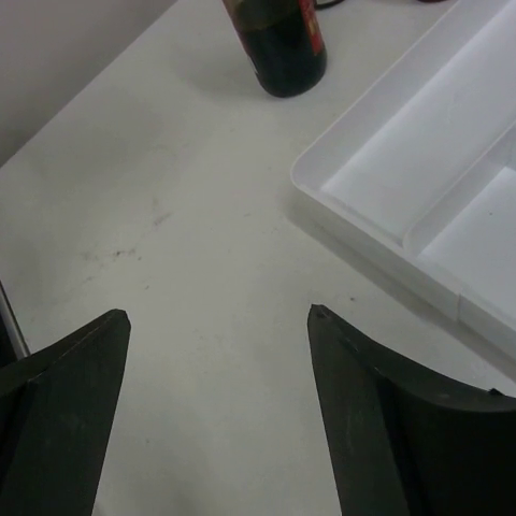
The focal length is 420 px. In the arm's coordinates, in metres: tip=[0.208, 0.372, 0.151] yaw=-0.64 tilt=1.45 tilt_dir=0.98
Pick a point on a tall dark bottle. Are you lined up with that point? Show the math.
Tall dark bottle: pixel (278, 31)
Spot straight below the gripper: (313, 401)
Error right in the image ≈ 0.023 m (measured in the arm's xy plane; from this camera angle, the point appears left of the landing spot)
Error up in the image ≈ 0.263 m
Image right, in the arm's axes = (cos(yaw), sin(yaw)) = (cos(-0.64), sin(-0.64)) = (0.802, -0.597)
Image up, in the arm's axes = (-sin(yaw), cos(yaw)) = (0.597, 0.802)
Move = error right × image right + error up × image up = 0.023 × (0.802, -0.597) + 0.263 × (0.597, 0.802) = (0.175, 0.197) m
New position = tip + move = (0.208, 0.372) + (0.175, 0.197) = (0.383, 0.569) m
Length of the move = √(0.175² + 0.197²) = 0.264 m
Lined up (within 0.02 m)? 0.264 ≥ 0.02, so no
